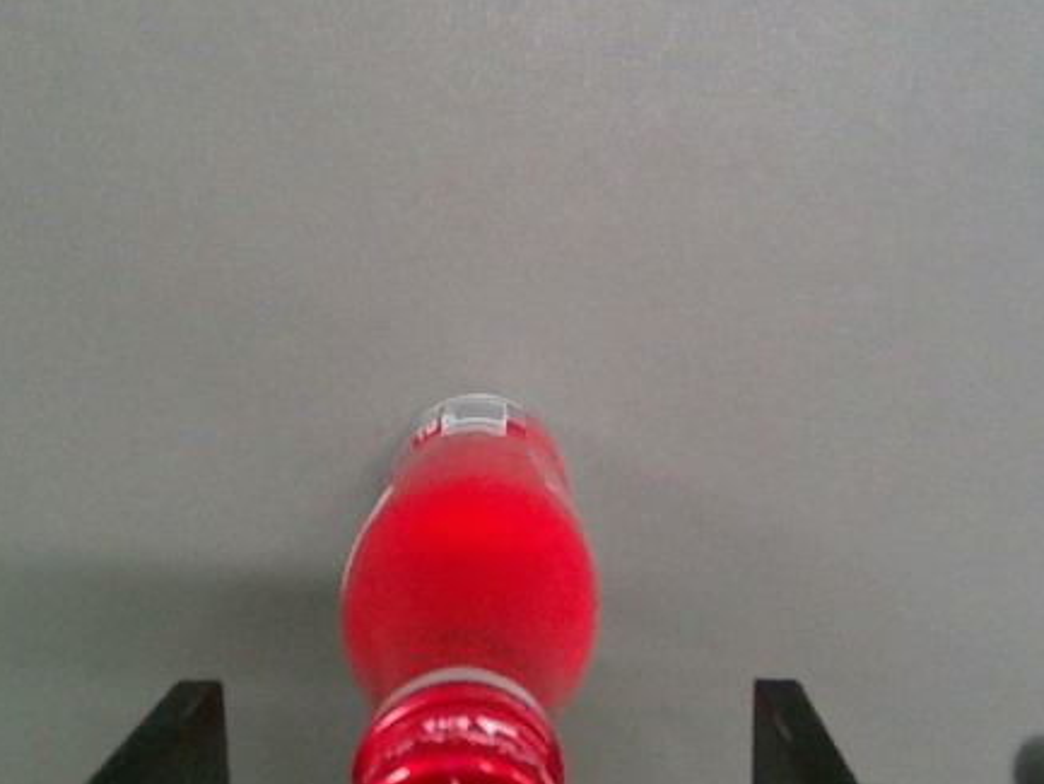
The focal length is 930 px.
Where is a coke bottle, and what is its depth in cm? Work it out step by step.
Location: (468, 582)
Edge pixels: (355, 668), (584, 668)
Size in pixels = 584 − 355 = 229 px
Real size ≈ 4.3 cm
Distance from the camera = focal length × real size ÷ size in pixels = 930 × 4.3 ÷ 229 = 17.5 cm
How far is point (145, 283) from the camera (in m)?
0.275
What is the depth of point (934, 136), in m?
0.281
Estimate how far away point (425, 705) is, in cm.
13.1
